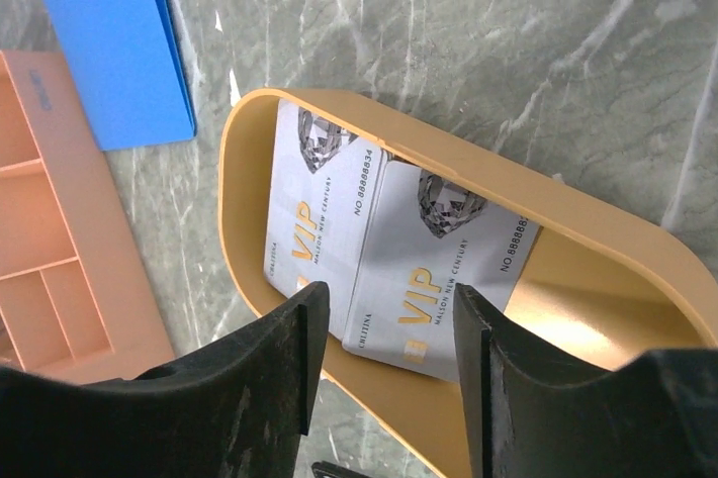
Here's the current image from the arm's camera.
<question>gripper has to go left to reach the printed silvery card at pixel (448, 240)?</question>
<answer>no</answer>
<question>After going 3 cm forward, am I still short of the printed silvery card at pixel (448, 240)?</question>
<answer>no</answer>
